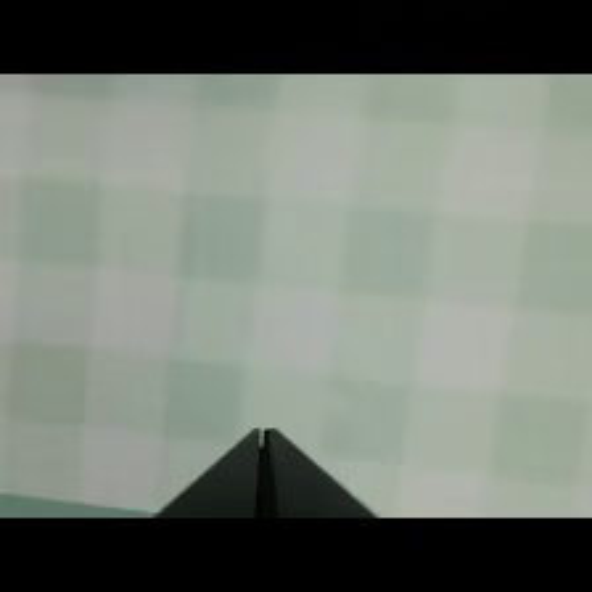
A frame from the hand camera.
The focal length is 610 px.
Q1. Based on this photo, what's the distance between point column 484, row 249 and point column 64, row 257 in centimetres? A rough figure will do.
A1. 21 cm

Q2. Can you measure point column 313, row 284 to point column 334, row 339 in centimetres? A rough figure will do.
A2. 3 cm

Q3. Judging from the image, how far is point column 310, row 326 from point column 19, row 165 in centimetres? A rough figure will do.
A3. 17 cm

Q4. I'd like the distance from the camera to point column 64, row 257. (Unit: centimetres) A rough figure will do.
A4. 30 cm

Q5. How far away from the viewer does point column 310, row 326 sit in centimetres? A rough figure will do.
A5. 30 cm

